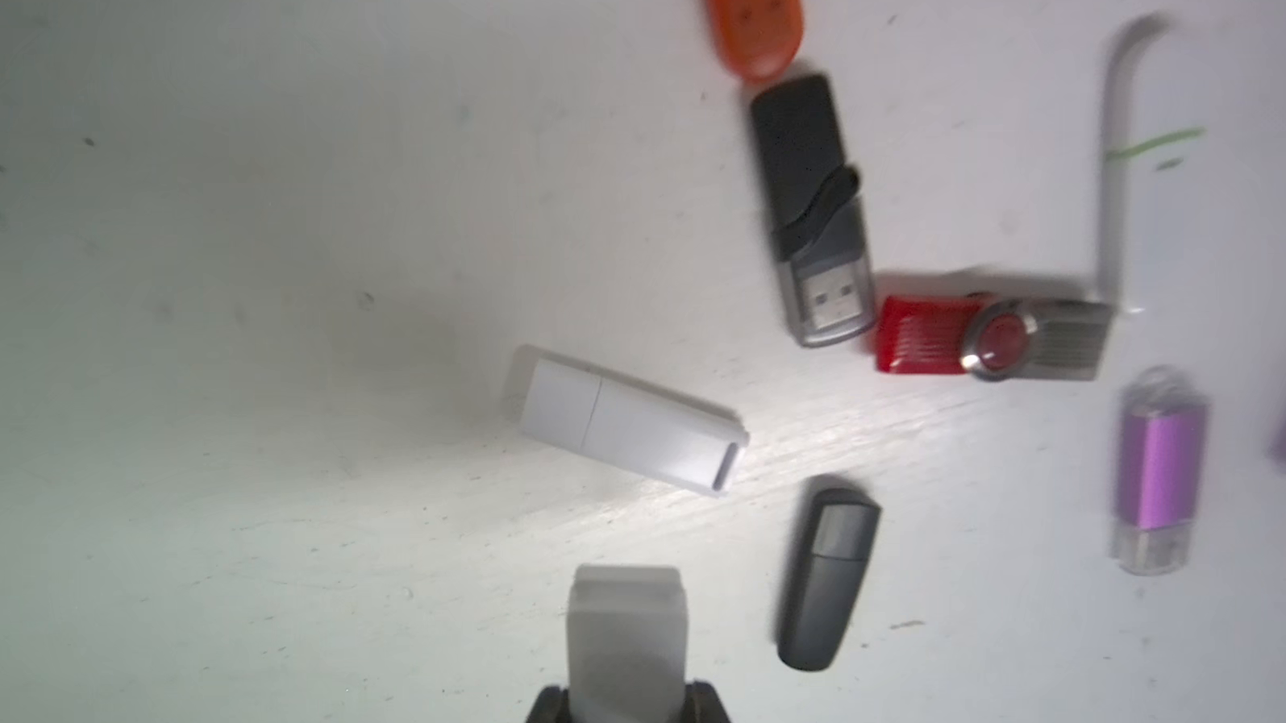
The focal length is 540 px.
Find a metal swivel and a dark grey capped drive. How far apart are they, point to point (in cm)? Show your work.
Metal swivel: at (990, 339), depth ≈ 12.5 cm
Dark grey capped drive: at (826, 577), depth ≈ 14.8 cm
Difference in the image plane ≈ 6.6 cm
Depth difference = 14.8 - 12.5 = 2.3 cm
Distance = sqrt(difference in the image plane^2 + depth difference^2) = sqrt(6.6^2 + 2.3^2) = 7.0 cm
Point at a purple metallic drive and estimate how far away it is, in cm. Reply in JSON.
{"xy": [1158, 468], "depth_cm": 14.1}
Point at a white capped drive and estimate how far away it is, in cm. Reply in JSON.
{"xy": [626, 418], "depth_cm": 13.3}
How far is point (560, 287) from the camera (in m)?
0.129
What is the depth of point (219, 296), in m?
0.127
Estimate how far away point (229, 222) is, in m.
0.122
